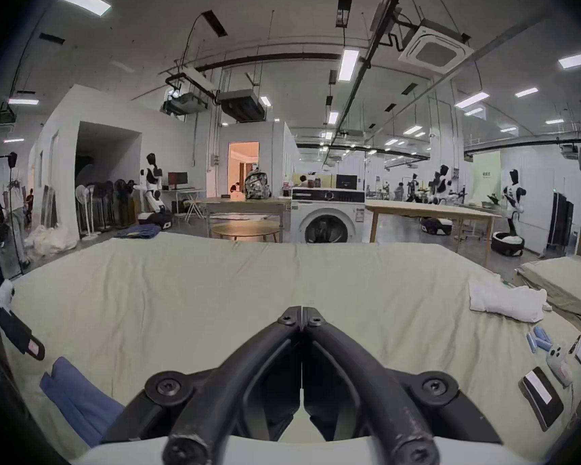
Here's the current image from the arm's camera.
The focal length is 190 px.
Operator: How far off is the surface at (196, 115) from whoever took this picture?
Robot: 5.21 m.
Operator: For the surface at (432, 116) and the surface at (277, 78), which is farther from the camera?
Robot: The surface at (277, 78).
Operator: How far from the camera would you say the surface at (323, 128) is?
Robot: 7.74 m.
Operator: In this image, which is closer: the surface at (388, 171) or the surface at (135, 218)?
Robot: The surface at (135, 218).
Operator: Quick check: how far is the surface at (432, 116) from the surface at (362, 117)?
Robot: 3.50 m.
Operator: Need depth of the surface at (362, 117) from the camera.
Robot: 7.46 m.
